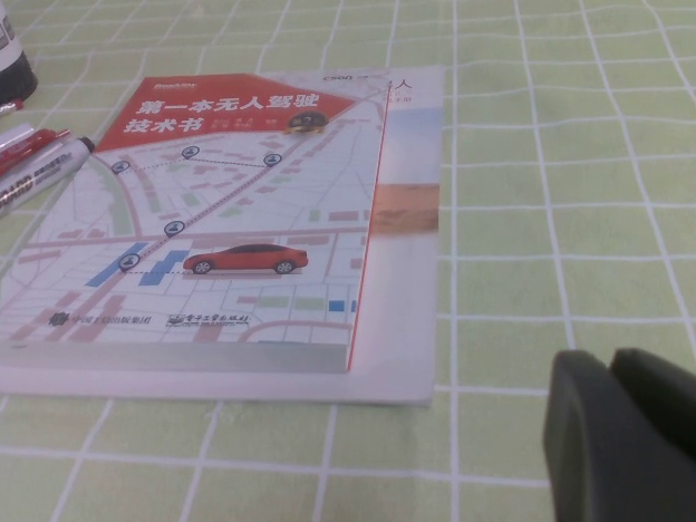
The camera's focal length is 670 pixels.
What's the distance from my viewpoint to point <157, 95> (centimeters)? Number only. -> 48.8
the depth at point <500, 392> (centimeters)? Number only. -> 26.3
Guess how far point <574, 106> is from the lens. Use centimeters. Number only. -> 41.1
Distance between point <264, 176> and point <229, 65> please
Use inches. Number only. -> 6.6
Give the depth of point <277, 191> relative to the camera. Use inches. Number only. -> 14.8
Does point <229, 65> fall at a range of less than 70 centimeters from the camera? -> Yes.
